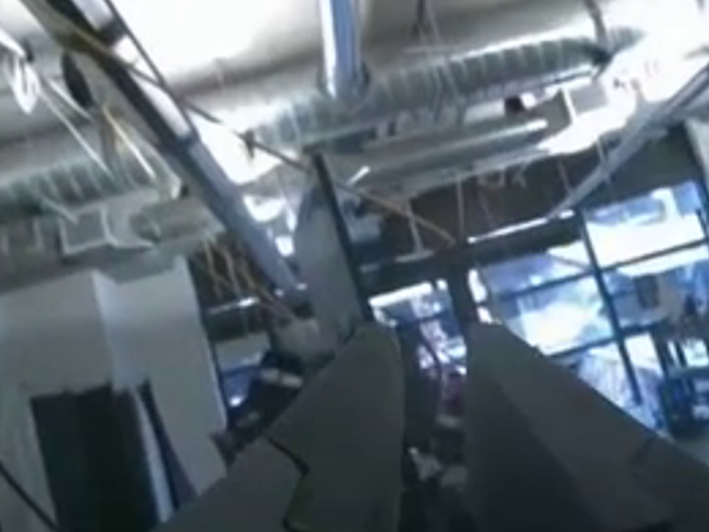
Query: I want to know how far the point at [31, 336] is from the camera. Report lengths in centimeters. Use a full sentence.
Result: Along the camera's viewing axis, the point at [31, 336] is 550.8cm out.
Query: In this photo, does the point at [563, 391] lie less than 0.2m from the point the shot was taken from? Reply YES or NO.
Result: YES
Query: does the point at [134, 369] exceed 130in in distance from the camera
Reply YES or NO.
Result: YES
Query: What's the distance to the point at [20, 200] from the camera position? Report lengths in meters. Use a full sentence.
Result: Looking through the camera, the point at [20, 200] is about 5.035m away.
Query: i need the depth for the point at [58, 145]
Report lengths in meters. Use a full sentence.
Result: The depth of the point at [58, 145] is 4.755m.
